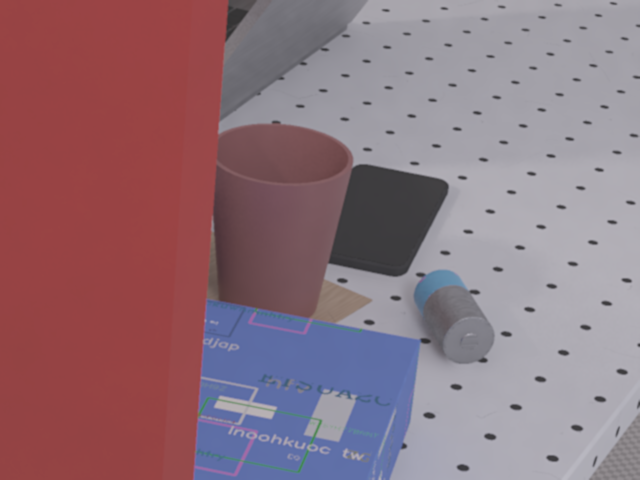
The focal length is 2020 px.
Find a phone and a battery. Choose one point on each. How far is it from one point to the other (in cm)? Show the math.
Phone: pixel (385, 219), depth ≈ 137.1 cm
Battery: pixel (454, 316), depth ≈ 121.4 cm
Offset across the image ≈ 7.0 cm
Depth offset = 137.1 - 121.4 = 15.7 cm
Straight-line distance = √(offset across the image² + depth offset²) = √(7.0² + 15.7²) = 17.2 cm
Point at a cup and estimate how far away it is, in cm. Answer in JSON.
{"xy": [277, 218], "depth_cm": 119.6}
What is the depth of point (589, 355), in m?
1.247
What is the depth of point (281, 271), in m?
1.218
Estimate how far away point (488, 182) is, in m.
1.458
